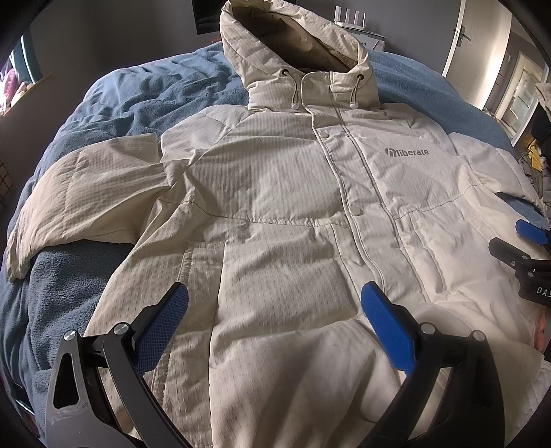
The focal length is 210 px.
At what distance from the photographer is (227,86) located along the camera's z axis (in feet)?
1.362

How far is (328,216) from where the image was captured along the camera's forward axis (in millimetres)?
240

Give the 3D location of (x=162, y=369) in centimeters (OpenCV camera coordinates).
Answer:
(-8.2, 10.5, 11.1)

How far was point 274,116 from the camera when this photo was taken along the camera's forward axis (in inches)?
12.32

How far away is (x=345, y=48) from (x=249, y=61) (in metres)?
0.172

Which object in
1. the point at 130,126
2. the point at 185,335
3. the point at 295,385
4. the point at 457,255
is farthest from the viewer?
the point at 130,126

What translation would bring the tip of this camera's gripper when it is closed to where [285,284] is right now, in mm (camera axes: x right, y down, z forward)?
(8, 13, 36)

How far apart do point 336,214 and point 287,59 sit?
12.54 inches

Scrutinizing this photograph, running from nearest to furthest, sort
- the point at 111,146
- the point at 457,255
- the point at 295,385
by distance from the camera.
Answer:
the point at 295,385 < the point at 457,255 < the point at 111,146

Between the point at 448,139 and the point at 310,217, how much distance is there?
37.8 cm

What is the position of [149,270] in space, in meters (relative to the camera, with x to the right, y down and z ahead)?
(-0.103, 0.037, 0.150)

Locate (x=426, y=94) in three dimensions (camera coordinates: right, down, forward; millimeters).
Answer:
(423, -365, 394)

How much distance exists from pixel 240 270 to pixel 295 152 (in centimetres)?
19.7

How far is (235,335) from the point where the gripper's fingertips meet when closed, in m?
0.053

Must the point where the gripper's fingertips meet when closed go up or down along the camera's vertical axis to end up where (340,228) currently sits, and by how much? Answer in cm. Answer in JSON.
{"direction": "up", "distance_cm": 3.1}

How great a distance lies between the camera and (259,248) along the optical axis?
0.197 m

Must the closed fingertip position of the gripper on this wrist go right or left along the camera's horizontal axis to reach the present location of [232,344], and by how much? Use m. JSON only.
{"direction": "left", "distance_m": 0.030}

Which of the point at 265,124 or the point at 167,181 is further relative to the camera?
the point at 265,124

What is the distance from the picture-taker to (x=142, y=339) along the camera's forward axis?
60mm

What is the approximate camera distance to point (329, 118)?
0.330m

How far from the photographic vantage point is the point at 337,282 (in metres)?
0.178

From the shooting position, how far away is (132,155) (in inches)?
9.90

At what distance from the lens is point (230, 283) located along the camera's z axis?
0.163 metres

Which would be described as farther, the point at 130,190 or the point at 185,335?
the point at 130,190

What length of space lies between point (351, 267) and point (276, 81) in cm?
32.4

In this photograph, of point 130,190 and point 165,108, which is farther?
point 165,108

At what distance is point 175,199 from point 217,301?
12.4 centimetres
